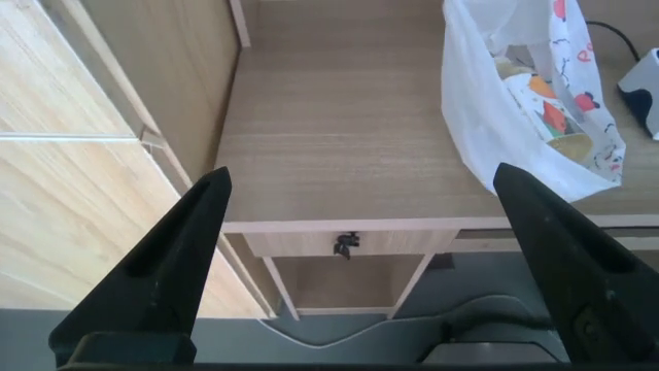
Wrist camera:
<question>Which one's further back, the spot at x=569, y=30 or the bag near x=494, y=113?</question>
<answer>The spot at x=569, y=30</answer>
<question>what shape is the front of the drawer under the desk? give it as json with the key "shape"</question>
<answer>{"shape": "rectangle"}</answer>
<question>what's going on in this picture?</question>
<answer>a gripper's two dark fingers are over a wooden desk with an open white bag on the right and a drawer below.</answer>
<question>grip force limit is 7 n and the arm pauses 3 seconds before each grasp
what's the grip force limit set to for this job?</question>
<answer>the grip force limit is 7 n.</answer>
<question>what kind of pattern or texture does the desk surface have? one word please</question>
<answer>woodgrain</answer>
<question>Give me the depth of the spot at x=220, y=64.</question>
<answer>49.5 cm</answer>
